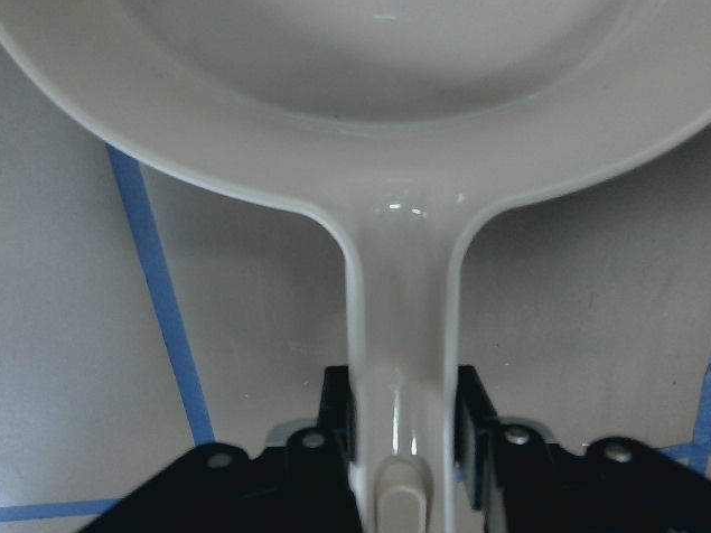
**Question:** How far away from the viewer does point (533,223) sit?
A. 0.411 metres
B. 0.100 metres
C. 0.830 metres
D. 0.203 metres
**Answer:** D

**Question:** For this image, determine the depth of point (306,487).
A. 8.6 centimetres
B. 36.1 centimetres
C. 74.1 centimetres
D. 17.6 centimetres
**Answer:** A

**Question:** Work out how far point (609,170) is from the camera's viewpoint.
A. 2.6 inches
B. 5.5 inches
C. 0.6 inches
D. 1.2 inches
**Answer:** B

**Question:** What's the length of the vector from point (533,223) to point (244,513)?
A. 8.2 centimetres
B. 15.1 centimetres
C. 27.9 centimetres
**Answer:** B

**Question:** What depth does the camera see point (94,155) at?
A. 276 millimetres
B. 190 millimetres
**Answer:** B

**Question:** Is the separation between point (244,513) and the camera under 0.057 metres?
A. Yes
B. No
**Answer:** B

